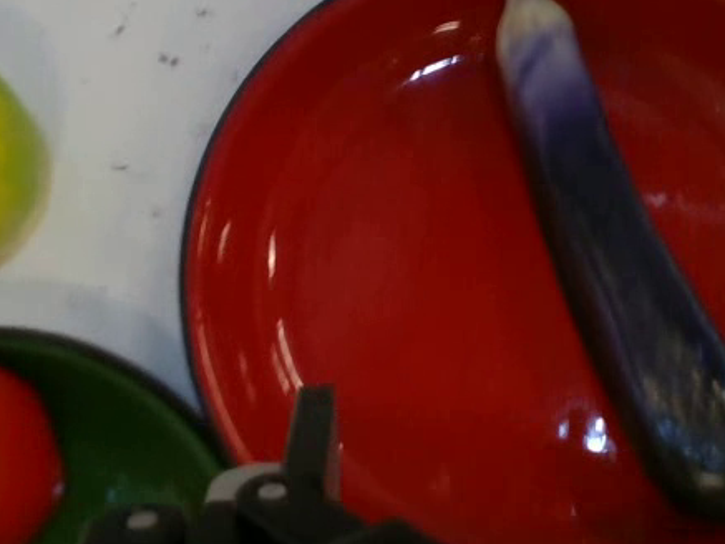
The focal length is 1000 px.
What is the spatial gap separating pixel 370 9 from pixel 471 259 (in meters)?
0.10

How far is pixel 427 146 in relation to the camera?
0.39m

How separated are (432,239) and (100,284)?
0.430ft

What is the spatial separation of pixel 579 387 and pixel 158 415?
149 mm

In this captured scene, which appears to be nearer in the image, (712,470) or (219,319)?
(712,470)

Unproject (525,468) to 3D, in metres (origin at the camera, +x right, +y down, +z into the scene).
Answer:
(0.057, 0.070, 0.358)

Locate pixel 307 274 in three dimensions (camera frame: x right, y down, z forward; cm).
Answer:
(-2.1, 0.1, 38.1)

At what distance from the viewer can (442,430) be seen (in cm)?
36.4

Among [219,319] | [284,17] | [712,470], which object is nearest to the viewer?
[712,470]

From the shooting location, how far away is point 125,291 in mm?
394

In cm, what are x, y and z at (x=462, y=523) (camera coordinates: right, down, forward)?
(3.5, 8.8, 35.6)

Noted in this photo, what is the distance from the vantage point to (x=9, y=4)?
0.43 metres

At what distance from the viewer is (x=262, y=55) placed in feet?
1.34

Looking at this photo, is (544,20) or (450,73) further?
(450,73)

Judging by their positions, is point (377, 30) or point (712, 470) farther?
point (377, 30)

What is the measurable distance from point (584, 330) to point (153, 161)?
0.18 meters

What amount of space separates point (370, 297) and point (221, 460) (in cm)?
8.1

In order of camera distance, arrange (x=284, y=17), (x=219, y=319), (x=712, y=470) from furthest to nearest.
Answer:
(x=284, y=17), (x=219, y=319), (x=712, y=470)

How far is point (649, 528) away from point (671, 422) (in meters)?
0.04

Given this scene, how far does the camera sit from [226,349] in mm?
355

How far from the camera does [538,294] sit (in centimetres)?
37.1

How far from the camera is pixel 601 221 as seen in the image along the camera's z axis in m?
0.34

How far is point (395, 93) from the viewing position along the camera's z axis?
39.1 cm
